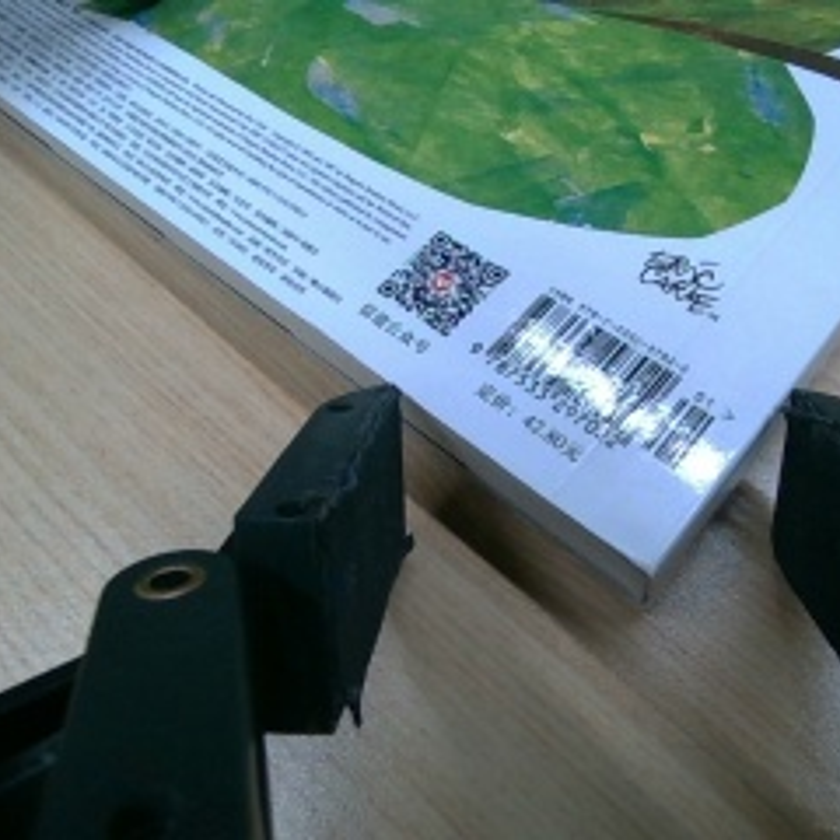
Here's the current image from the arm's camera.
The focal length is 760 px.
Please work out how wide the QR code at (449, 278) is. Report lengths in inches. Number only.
0.4
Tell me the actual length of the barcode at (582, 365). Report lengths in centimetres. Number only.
2.7
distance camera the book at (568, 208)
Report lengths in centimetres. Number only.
10.3
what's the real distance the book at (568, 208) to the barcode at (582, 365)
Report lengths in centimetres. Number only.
2.5
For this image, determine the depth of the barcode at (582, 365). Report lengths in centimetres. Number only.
9.2
